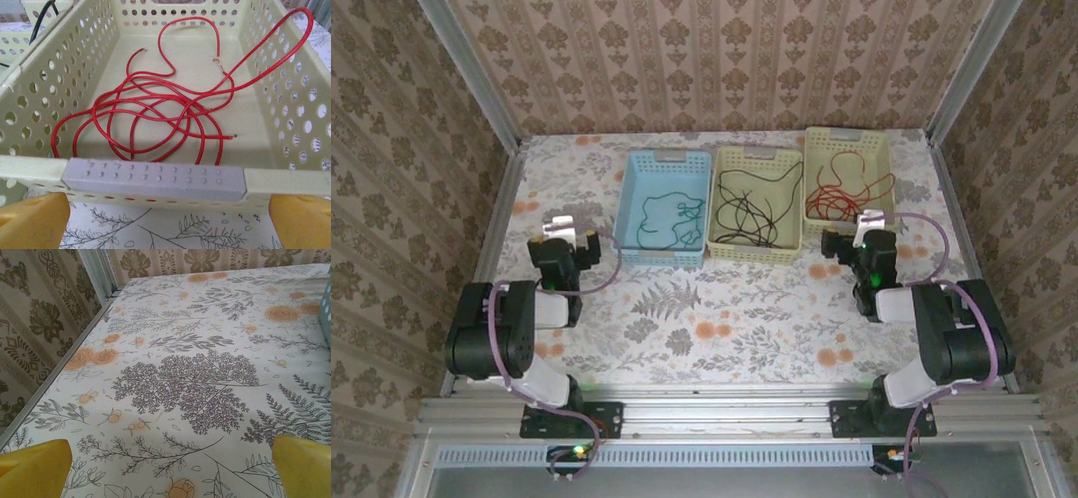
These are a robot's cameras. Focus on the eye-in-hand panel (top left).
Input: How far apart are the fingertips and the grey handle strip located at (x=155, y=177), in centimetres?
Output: 1.7 cm
